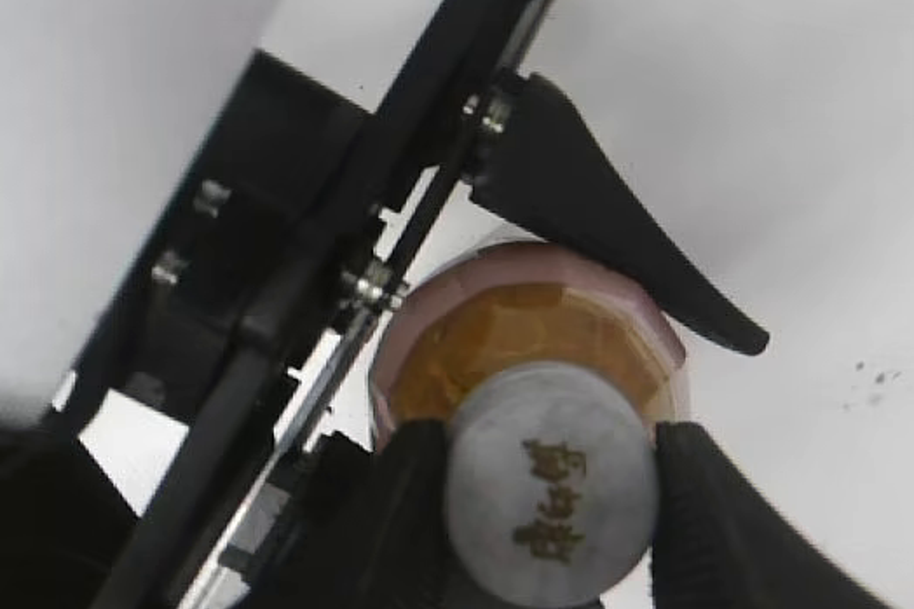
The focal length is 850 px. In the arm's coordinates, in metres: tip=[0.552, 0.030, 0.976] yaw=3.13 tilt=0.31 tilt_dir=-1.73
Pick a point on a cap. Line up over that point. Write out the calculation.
Cap: pixel (552, 512)
Where the gripper would land: (554, 491)
Gap right in the image ≈ -0.001 m
Gap up in the image ≈ 0.003 m
Image right, in the arm's axes = (cos(yaw), sin(yaw)) = (cos(3.13), sin(3.13)) = (-1.000, 0.012)
Image up, in the arm's axes = (-sin(yaw), cos(yaw)) = (-0.012, -1.000)
Move = gap right × image right + gap up × image up = -0.001 × (-1.000, 0.012) + 0.003 × (-0.012, -1.000) = (0.001, -0.003) m
Goal = tip + move = (0.552, 0.030) + (0.001, -0.003) = (0.553, 0.027) m
Length of the move = √(0.001² + (-0.003)²) = 0.003 m
Lined up already (within 0.02 m)? 0.003 < 0.02, so yes
